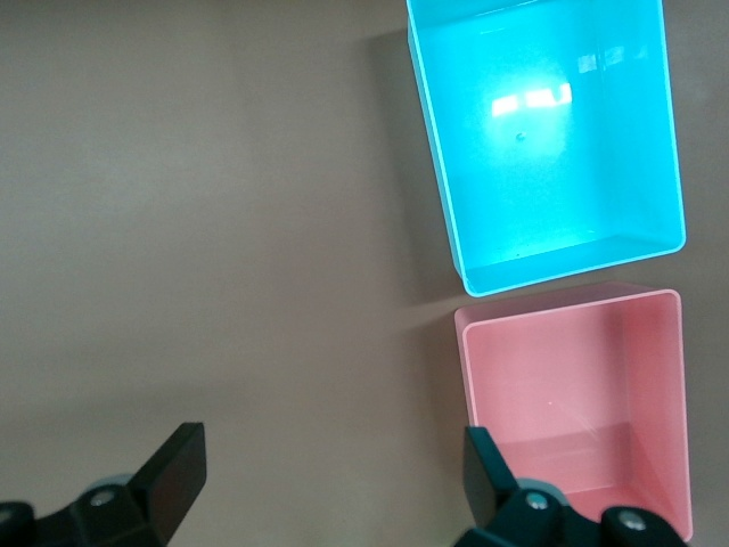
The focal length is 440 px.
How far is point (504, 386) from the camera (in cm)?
59.8
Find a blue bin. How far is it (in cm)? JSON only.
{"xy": [545, 94], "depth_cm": 53.4}
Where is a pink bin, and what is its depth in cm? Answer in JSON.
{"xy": [573, 370], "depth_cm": 59.4}
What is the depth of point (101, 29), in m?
0.519
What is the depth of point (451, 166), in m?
0.549
